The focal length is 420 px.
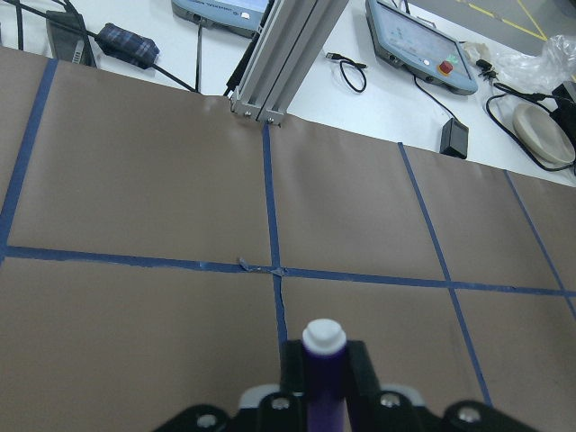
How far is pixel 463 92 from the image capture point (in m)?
1.01

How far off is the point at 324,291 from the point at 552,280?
16.24 inches

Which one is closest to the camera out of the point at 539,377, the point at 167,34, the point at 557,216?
the point at 539,377

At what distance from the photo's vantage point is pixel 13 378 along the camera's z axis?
296 mm

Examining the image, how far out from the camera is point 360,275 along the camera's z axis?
482mm

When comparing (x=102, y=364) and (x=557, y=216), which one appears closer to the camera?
(x=102, y=364)

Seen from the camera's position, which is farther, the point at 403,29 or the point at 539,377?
the point at 403,29

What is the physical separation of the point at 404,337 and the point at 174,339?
0.25 metres

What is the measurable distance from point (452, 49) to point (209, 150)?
33.58 inches

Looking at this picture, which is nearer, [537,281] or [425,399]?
[425,399]

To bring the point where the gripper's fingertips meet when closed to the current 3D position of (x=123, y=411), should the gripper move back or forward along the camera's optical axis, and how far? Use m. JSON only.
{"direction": "forward", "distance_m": 0.154}

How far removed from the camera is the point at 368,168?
594 millimetres

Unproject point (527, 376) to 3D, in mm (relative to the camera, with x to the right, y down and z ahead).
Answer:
(292, 195, 511)

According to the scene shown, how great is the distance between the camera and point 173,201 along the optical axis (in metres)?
0.43

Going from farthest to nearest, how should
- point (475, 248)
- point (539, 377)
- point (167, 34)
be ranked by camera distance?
point (167, 34) > point (475, 248) > point (539, 377)

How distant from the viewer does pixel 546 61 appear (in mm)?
1191

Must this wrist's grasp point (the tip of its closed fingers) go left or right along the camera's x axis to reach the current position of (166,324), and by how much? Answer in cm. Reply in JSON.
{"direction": "left", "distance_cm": 12.0}

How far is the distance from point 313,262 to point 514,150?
0.76 m

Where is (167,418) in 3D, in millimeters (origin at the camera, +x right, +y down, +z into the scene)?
(-95, 156, 324)

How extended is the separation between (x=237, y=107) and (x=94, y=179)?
197 mm

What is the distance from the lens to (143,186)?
42.4cm

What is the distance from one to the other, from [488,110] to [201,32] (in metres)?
0.72

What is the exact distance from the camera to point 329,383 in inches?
5.29

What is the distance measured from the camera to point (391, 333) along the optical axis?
45.8cm

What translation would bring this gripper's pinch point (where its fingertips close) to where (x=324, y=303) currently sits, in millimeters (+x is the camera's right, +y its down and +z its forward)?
(24, 34, 281)

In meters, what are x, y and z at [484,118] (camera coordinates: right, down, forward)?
(0.472, -0.241, 1.014)

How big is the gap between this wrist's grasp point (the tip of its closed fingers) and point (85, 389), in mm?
235
